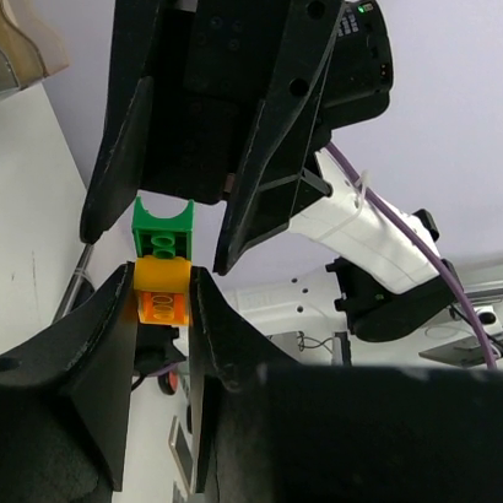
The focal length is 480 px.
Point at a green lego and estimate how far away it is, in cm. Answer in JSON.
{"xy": [165, 238], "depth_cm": 12.8}
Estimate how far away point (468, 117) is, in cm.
71.4
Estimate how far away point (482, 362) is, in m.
0.721
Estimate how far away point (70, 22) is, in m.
0.673
